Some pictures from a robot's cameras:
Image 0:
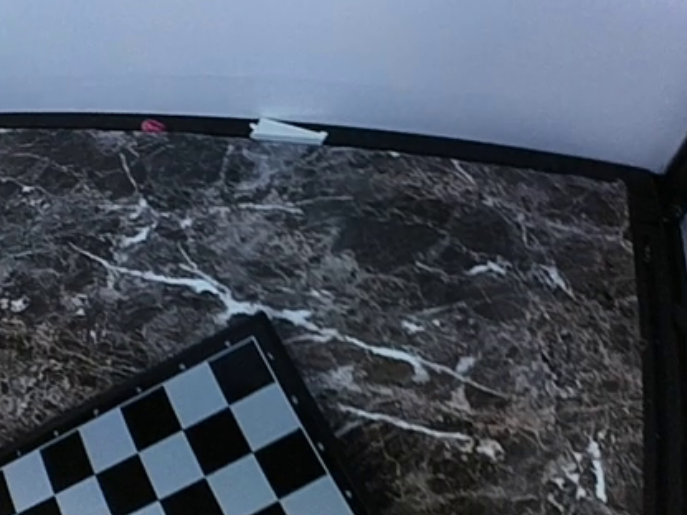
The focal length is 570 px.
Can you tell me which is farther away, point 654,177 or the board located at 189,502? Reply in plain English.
Point 654,177 lies farther out.
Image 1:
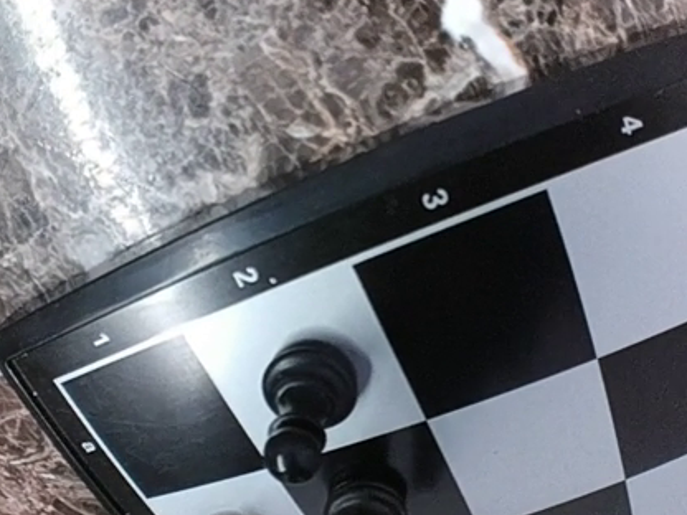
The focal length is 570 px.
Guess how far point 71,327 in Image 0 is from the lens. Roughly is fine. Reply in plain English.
Estimated at 37cm.
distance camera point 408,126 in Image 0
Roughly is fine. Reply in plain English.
Estimated at 46cm.
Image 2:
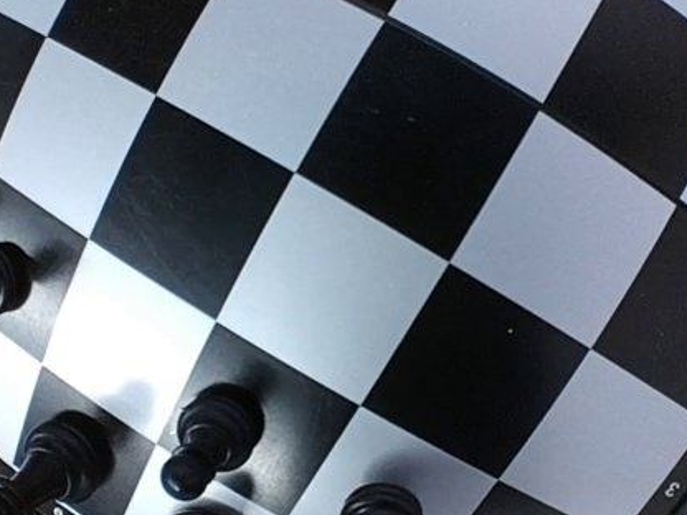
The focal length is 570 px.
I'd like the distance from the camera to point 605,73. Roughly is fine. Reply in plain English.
It's 9cm away.
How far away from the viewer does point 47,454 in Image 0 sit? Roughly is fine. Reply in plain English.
31cm.
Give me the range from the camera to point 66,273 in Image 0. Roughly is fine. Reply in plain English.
I'd estimate 39cm.
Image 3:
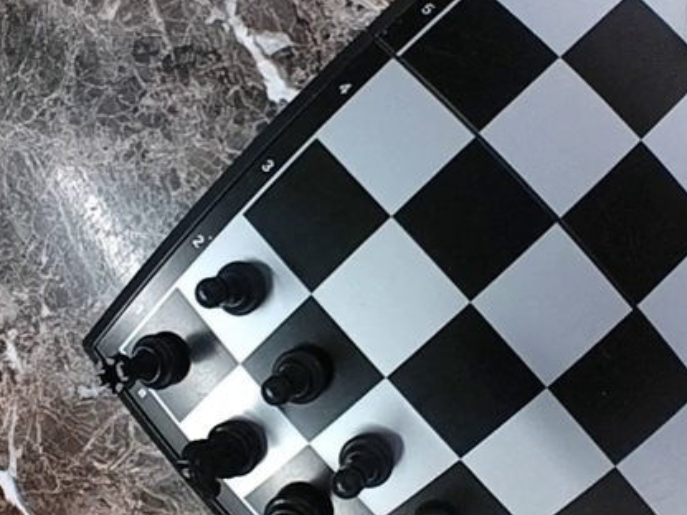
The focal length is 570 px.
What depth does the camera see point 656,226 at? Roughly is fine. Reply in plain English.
Point 656,226 sits about 13cm away.
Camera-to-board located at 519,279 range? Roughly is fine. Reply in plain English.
The camera is 14cm from the board located at 519,279.
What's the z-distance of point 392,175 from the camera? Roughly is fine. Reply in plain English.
It's 15cm away.
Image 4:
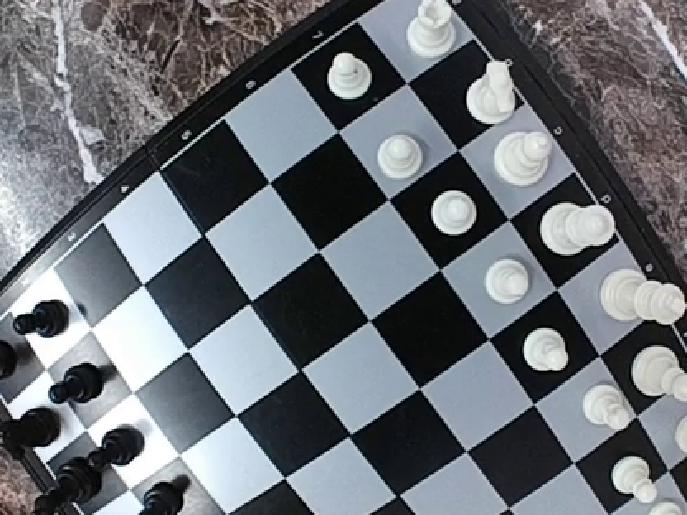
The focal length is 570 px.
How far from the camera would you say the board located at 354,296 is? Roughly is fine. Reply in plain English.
21cm or so.
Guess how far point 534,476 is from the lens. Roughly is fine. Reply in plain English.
It's 20cm away.
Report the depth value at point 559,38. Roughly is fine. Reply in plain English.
Looks like 21cm.
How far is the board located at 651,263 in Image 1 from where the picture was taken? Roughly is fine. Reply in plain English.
About 8cm from the camera.
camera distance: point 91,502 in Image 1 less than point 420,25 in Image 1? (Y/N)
N
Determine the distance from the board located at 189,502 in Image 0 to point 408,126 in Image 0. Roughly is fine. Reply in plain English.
My estimate is 33cm.
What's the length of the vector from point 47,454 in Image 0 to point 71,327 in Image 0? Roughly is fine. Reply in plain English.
Somewhere around 10cm.
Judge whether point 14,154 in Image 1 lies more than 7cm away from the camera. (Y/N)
Y
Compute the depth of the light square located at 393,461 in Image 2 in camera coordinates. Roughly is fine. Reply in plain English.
About 10cm.
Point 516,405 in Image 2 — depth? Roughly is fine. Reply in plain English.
Somewhere near 10cm.
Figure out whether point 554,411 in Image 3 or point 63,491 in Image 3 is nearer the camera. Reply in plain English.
Looks like point 554,411 in Image 3.
